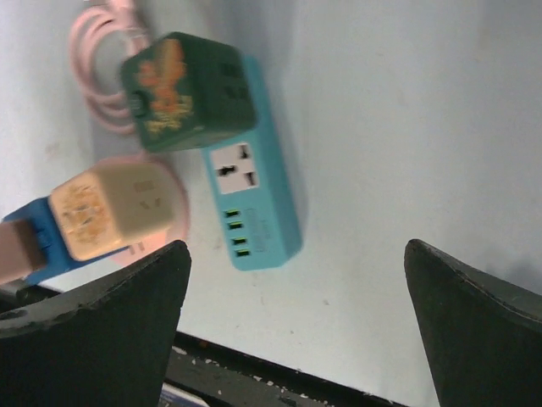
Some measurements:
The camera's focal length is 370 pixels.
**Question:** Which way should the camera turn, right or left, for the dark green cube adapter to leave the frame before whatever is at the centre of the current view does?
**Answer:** right

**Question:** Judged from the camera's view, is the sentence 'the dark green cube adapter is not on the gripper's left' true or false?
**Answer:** false

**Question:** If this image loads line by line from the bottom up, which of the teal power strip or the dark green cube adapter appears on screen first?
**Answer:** the teal power strip

